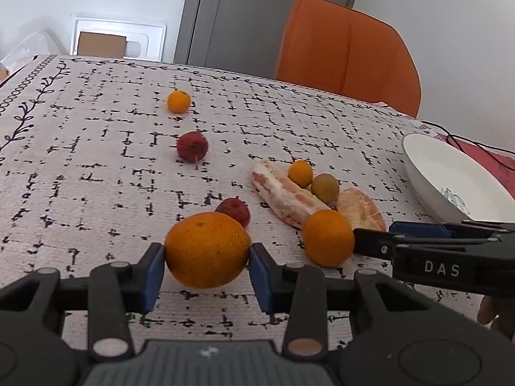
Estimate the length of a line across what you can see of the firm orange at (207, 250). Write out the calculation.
True span: about 3.5 cm
Endpoints: (205, 212), (209, 287)
Span in pixels = sqrt((209 - 205)^2 + (287 - 212)^2) = 75 px
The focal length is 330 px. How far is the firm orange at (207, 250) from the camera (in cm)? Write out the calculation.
Depth = focal length * true span / span in pixels = 330 * 3.5 / 75 = 15.4 cm
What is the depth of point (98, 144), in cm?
27.2
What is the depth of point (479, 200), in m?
0.334
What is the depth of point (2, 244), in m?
0.168
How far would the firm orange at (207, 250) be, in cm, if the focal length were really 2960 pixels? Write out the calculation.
Depth = focal length * true span / span in pixels = 2960 * 3.5 / 75 = 138.1 cm
